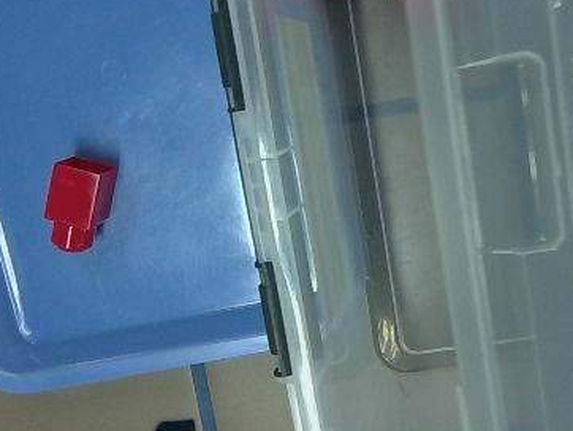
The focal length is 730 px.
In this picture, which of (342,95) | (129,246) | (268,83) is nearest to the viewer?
(268,83)

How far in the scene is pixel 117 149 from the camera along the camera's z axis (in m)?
0.508

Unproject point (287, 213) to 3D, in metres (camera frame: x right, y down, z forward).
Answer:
(0.000, -0.001, 0.328)

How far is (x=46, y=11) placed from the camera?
0.494 metres

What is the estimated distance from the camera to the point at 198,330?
1.690 ft

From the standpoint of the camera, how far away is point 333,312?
0.391 metres

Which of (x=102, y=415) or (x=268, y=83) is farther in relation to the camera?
(x=102, y=415)

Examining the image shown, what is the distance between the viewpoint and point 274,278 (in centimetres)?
33.2

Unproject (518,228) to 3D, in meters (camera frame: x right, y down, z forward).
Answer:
(0.154, 0.009, 0.478)

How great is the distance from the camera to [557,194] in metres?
0.469

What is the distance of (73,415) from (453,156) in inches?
15.97

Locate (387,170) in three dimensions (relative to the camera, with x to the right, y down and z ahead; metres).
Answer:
(0.066, -0.030, 0.481)

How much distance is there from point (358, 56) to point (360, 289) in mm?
150

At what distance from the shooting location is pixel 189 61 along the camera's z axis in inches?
19.20

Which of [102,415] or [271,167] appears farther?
[102,415]

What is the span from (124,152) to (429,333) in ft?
0.790

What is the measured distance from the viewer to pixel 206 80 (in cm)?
48.9

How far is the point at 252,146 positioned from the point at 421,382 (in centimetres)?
25.8

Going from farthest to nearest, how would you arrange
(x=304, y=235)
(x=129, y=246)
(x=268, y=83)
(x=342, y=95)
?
(x=129, y=246) → (x=342, y=95) → (x=304, y=235) → (x=268, y=83)

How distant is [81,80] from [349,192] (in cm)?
19.4

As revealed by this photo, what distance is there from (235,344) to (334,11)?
0.746ft

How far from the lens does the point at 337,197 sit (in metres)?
0.429

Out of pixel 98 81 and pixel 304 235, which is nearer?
pixel 304 235
